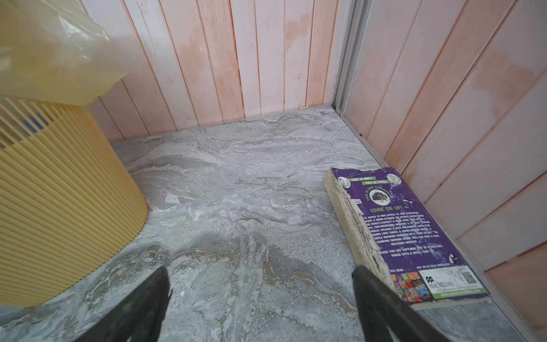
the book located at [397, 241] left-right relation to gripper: right
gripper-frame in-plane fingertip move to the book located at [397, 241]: right: 188mm and down: 111mm
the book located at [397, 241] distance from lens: 256mm
